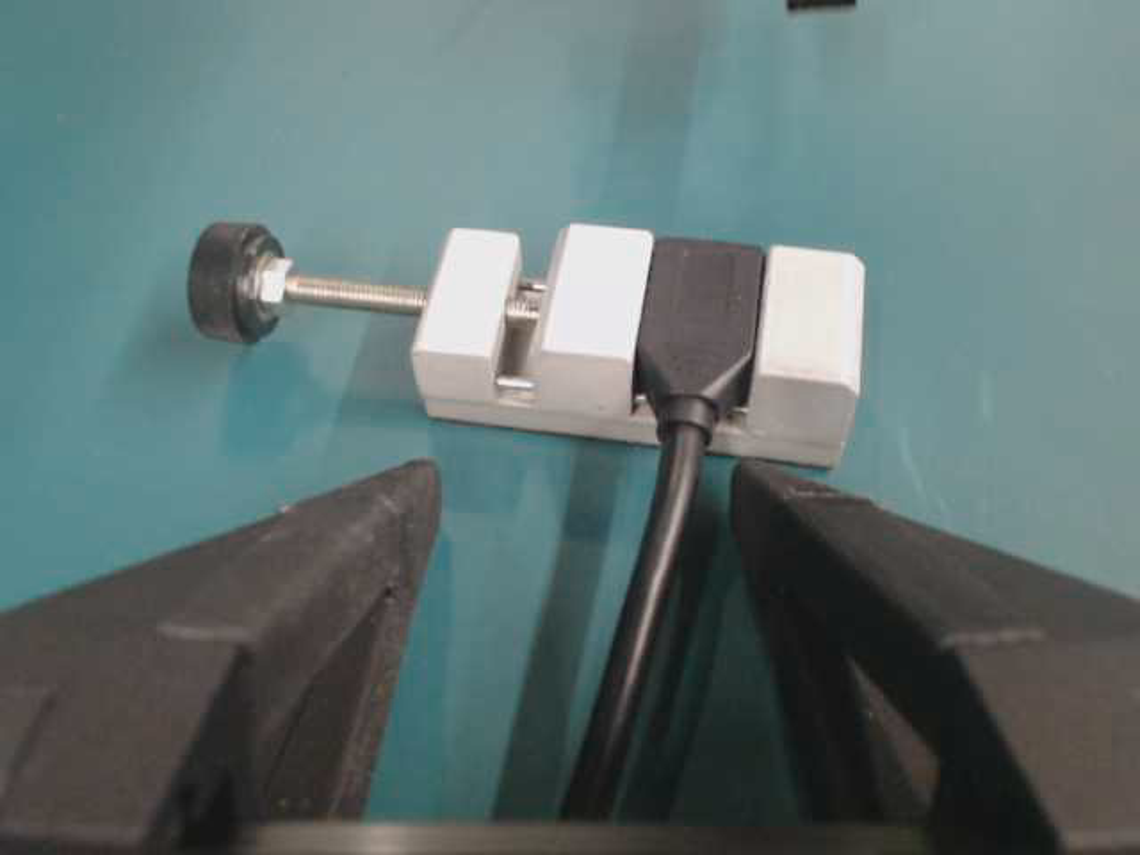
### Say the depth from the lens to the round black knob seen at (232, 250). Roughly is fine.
About 17 cm.

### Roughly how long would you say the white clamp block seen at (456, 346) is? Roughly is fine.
About 3 cm.

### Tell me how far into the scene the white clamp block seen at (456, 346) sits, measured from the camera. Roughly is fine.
About 17 cm.

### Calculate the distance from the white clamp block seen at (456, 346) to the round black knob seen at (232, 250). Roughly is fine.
About 4 cm.

